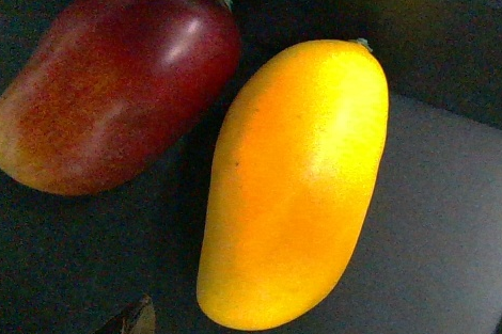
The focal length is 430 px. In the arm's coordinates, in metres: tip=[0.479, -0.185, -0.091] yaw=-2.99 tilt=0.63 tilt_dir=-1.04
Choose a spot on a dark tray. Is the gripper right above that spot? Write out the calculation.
Dark tray: pixel (454, 277)
Going straight down, the gripper lands at: (364, 280)
Error right in the image ≈ 0.040 m
Error up in the image ≈ 0.002 m
Image right, in the arm's axes = (cos(yaw), sin(yaw)) = (cos(-2.99), sin(-2.99)) = (-0.989, -0.151)
Image up, in the arm's axes = (-sin(yaw), cos(yaw)) = (0.151, -0.989)
Move = error right * image right + error up * image up = 0.040 * (-0.989, -0.151) + 0.002 * (0.151, -0.989) = (-0.039, -0.008) m
Goal = tip + move = (0.479, -0.185) + (-0.039, -0.008) = (0.440, -0.193) m
Distance to move = sqrt((-0.039)^2 + (-0.008)^2) = 0.040 m
Lined up (within 0.02 m)? 0.040 >= 0.02, so no
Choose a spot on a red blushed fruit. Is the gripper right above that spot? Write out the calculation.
Red blushed fruit: pixel (112, 85)
Going straight down, the gripper lands at: (364, 280)
Error right in the image ≈ -0.083 m
Error up in the image ≈ 0.071 m
Image right, in the arm's axes = (cos(yaw), sin(yaw)) = (cos(-2.99), sin(-2.99)) = (-0.989, -0.151)
Image up, in the arm's axes = (-sin(yaw), cos(yaw)) = (0.151, -0.989)
Move = error right * image right + error up * image up = -0.083 * (-0.989, -0.151) + 0.071 * (0.151, -0.989) = (0.093, -0.058) m
Goal = tip + move = (0.479, -0.185) + (0.093, -0.058) = (0.572, -0.243) m
Distance to move = sqrt(0.093^2 + (-0.058)^2) = 0.110 m
Lined up (within 0.02 m)? 0.110 >= 0.02, so no
